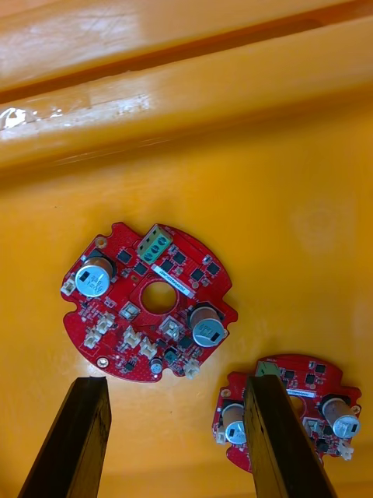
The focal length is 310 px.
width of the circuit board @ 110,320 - 9 centimetres
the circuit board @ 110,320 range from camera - 16 centimetres
